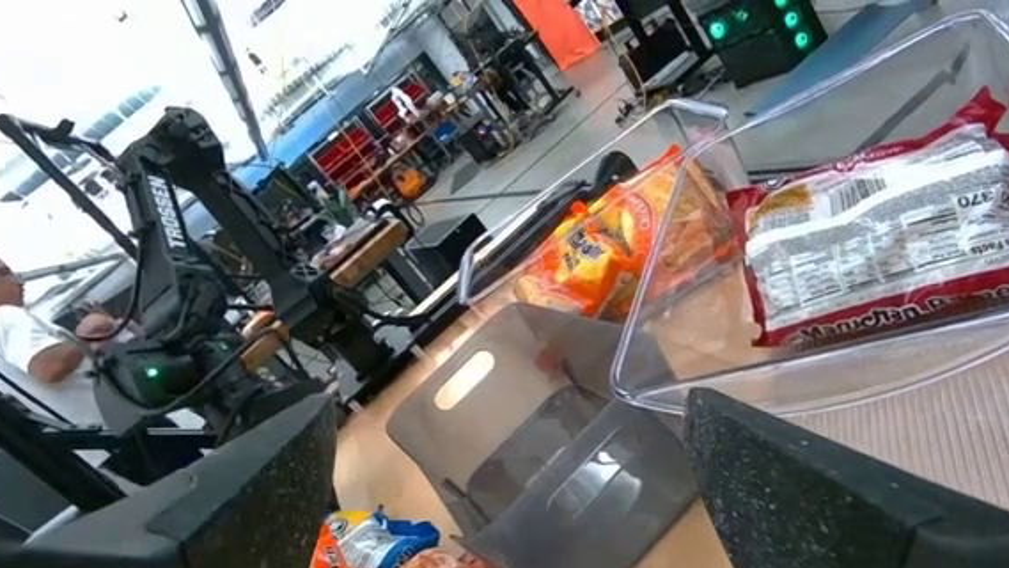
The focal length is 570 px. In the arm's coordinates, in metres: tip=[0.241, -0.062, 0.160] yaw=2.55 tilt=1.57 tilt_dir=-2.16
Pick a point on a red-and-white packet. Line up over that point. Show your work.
Red-and-white packet: at (882, 238)
Where the gripper would land: below the picture
Offset right in the picture ≈ 0.148 m
Offset up in the picture ≈ 0.173 m
Picture right, in the arm's axes = (cos(yaw), sin(yaw)) = (cos(2.55), sin(2.55)) = (-0.830, 0.558)
Picture up, in the arm's axes = (-sin(yaw), cos(yaw)) = (-0.558, -0.830)
Move = offset right × picture right + offset up × picture up = 0.148 × (-0.830, 0.558) + 0.173 × (-0.558, -0.830) = (-0.219, -0.061) m
Goal = tip + move = (0.241, -0.062) + (-0.219, -0.061) = (0.022, -0.123) m
Distance to move = √((-0.219)² + (-0.061)²) = 0.227 m
Lined up before the move (within 0.02 m)? 0.227 ≥ 0.02, so no
